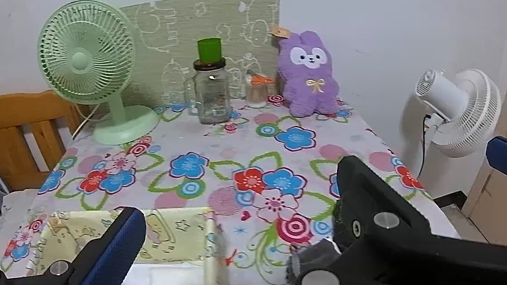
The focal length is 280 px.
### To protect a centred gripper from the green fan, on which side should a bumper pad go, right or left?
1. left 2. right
1

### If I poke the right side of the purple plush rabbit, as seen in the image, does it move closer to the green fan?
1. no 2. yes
2

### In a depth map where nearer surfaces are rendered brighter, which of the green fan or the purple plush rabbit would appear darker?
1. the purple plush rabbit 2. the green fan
1

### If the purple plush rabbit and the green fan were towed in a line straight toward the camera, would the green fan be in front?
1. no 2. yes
2

